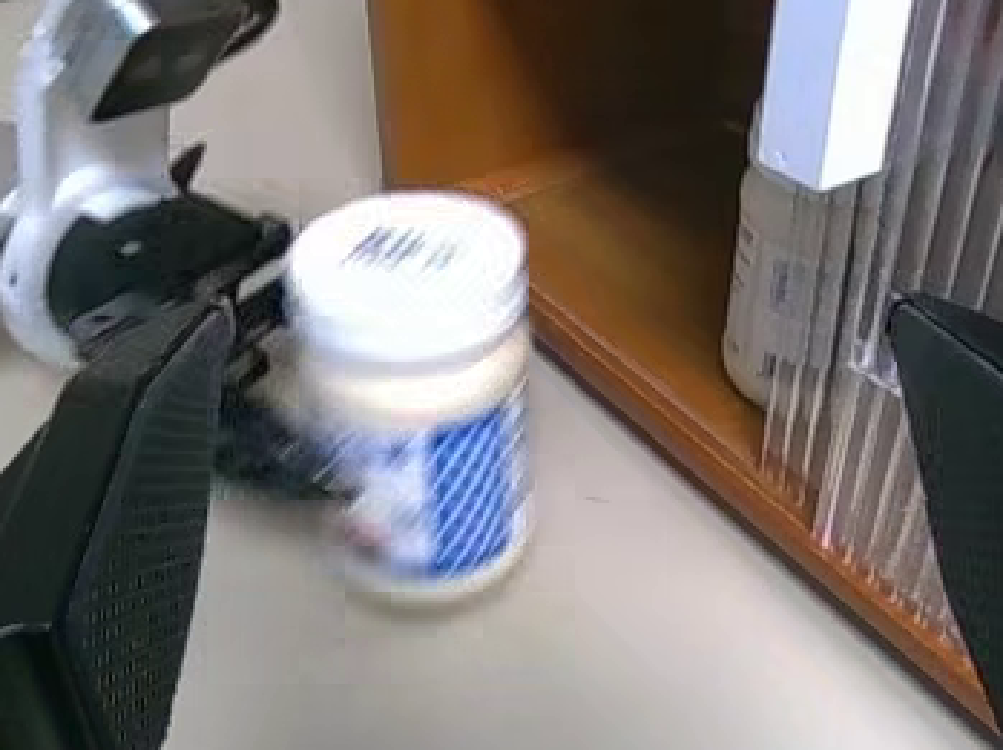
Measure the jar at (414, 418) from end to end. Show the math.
Physical span ~ 9.7 cm
Edge pixels: (402, 193), (424, 600)
Span in the image = sqrt((424 - 402)**2 + (600 - 193)**2) = 408 px
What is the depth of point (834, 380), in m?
0.257
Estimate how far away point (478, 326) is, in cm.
23.7
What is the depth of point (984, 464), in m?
0.089
